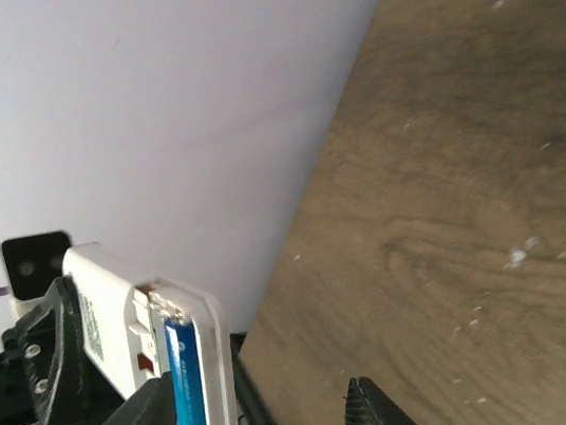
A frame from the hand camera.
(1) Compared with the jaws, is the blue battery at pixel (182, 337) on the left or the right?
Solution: left
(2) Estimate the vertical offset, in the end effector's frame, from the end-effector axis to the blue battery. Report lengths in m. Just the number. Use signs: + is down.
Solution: -0.005
